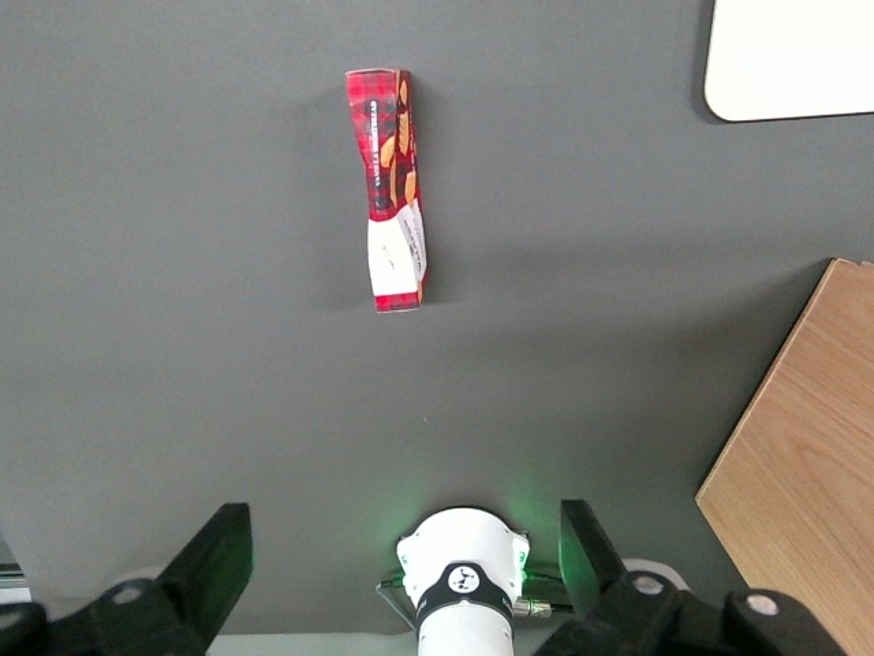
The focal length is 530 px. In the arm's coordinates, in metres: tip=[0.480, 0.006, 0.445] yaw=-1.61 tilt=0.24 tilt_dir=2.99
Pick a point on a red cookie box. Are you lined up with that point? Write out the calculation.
Red cookie box: pixel (387, 193)
Spot straight below the gripper: (436, 221)
Offset right in the picture ≈ -0.041 m
Offset up in the picture ≈ 0.044 m
Picture right, in the arm's axes = (cos(yaw), sin(yaw)) = (cos(-1.61), sin(-1.61)) = (-0.039, -0.999)
Picture up, in the arm's axes = (-sin(yaw), cos(yaw)) = (0.999, -0.039)
Move = offset right · picture right + offset up · picture up = -0.041 · (-0.039, -0.999) + 0.044 · (0.999, -0.039) = (0.046, 0.039) m
Goal = tip + move = (0.480, 0.006) + (0.046, 0.039) = (0.526, 0.045) m
Length of the move = √(0.046² + 0.039²) = 0.060 m
Lined up (within 0.02 m)? 0.060 ≥ 0.02, so no
